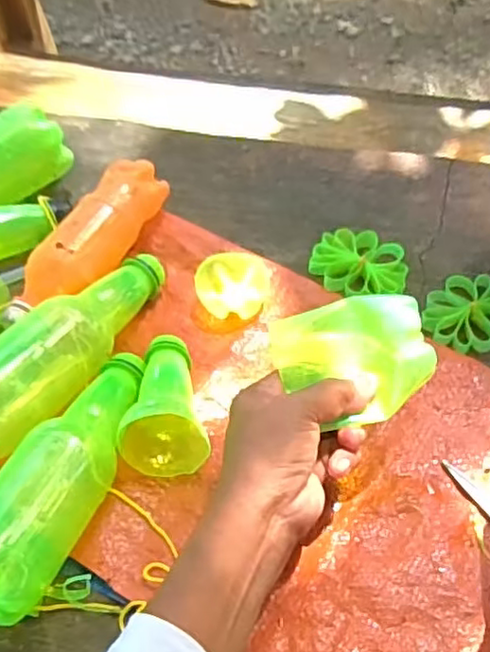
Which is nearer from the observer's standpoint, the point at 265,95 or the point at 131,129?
the point at 131,129

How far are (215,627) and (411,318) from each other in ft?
0.677

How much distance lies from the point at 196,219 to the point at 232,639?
0.386m

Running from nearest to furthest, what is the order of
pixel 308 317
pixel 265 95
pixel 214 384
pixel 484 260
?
pixel 308 317, pixel 214 384, pixel 484 260, pixel 265 95

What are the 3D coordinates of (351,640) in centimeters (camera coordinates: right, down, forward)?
(6.0, 18.1, 33.4)

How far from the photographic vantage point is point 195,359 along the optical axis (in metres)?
0.489

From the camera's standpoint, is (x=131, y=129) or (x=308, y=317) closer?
(x=308, y=317)

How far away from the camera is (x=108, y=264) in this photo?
530mm

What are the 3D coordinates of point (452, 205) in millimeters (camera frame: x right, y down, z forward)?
(191, -103, 609)

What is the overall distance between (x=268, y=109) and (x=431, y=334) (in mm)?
847

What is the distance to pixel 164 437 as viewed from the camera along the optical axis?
423 millimetres

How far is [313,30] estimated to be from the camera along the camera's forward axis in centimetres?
236.4

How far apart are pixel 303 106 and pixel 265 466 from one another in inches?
41.09

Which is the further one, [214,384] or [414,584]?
[214,384]

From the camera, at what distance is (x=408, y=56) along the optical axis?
2.255 meters

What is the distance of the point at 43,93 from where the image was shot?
130.9cm

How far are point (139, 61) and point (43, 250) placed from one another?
191.0 cm

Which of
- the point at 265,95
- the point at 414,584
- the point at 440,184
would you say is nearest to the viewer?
the point at 414,584

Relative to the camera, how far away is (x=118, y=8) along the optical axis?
247.0 centimetres

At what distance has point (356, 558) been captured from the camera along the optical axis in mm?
370

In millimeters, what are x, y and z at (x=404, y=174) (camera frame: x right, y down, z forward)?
(153, -134, 642)

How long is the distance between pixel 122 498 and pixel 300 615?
13.6 cm

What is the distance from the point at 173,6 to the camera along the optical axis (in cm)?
248.1
